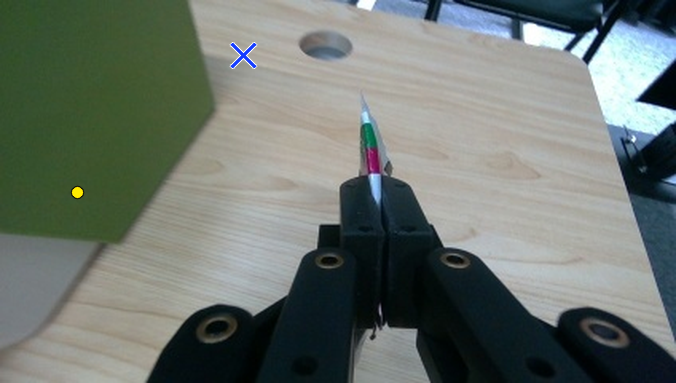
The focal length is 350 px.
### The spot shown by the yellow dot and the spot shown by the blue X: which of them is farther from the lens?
spot shown by the blue X

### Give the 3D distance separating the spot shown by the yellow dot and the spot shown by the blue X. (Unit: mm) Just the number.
195

